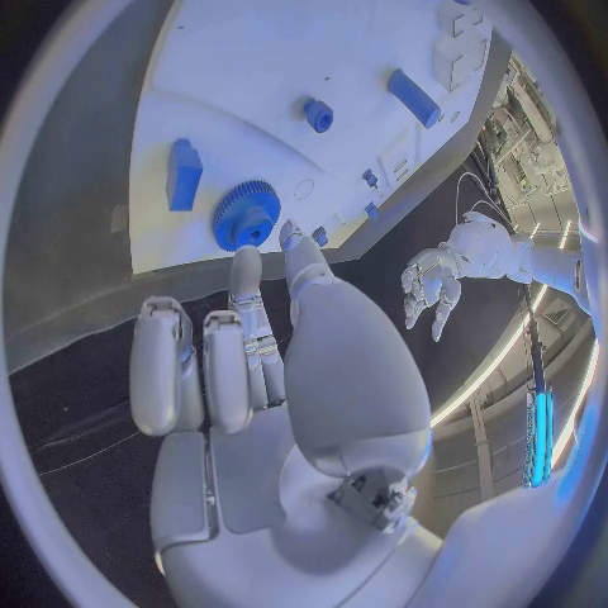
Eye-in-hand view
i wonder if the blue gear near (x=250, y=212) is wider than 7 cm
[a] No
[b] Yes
a
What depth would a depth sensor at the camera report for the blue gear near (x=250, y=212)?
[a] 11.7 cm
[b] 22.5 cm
a
